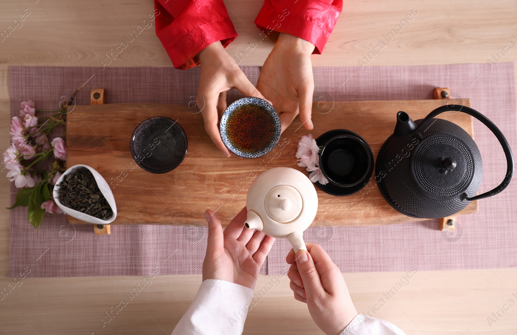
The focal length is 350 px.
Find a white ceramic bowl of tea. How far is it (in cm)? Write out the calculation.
Location: (101, 188)
Edge pixels: (58, 179), (116, 215)
Size in pixels = sqrt((116 - 58)^2 + (215 - 179)^2) = 68 px
Physical size: about 10.6 cm
Distance = focal length * physical size / size in pixels = 350 * 10.6 / 68 = 54.6 cm
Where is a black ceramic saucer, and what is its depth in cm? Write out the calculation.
Location: (330, 184)
Edge pixels: (335, 129), (347, 195)
Size in pixels = sqrt((347 - 335)^2 + (195 - 129)^2) = 67 px
Physical size: about 10.7 cm
Distance = focal length * physical size / size in pixels = 350 * 10.7 / 67 = 55.9 cm
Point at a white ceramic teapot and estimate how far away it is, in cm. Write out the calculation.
Location: (281, 204)
Edge pixels: (271, 169), (296, 251)
Size in pixels = sqrt((296 - 271)^2 + (251 - 169)^2) = 86 px
Physical size: about 11.3 cm
Distance = focal length * physical size / size in pixels = 350 * 11.3 / 86 = 46.0 cm
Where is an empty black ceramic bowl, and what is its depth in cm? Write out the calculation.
Location: (159, 144)
Edge pixels: (136, 162), (181, 127)
Size in pixels = sqrt((181 - 136)^2 + (162 - 127)^2) = 57 px
Physical size: about 9.1 cm
Distance = focal length * physical size / size in pixels = 350 * 9.1 / 57 = 55.9 cm
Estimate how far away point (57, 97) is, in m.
0.655
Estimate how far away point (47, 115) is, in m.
0.655
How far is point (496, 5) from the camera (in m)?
0.677
